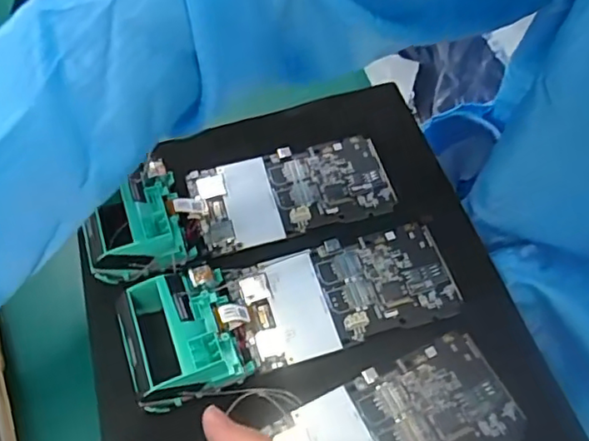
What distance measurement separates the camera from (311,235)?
0.383 m

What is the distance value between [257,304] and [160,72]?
157mm

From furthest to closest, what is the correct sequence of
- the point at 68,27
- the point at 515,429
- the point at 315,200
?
the point at 315,200, the point at 515,429, the point at 68,27

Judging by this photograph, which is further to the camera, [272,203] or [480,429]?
[272,203]

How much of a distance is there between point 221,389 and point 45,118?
0.577ft

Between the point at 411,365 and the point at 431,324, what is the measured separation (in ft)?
0.094

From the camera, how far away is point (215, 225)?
1.264 feet

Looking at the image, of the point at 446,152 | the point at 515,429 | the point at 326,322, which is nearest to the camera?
the point at 515,429

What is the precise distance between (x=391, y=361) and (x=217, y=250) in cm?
12.8

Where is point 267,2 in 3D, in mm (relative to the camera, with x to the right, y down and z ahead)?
(-12, -95, 259)

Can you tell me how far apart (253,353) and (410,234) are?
12.5cm

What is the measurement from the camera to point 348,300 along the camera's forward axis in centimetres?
35.7

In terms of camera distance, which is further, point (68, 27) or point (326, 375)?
point (326, 375)

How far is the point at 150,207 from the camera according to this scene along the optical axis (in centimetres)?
36.7

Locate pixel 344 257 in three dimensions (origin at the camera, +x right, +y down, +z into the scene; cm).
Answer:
(3.1, 2.3, 37.2)

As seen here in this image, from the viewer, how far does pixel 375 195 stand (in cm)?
39.6

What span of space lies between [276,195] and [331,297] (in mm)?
83

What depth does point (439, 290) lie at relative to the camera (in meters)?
0.357

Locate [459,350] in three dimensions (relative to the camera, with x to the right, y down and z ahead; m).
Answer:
(0.094, 0.074, 0.338)

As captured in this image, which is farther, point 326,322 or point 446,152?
point 446,152

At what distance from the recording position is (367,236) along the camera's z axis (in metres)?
0.379

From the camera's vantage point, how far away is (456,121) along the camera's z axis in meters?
0.458

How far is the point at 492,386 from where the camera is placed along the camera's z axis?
32.6 centimetres
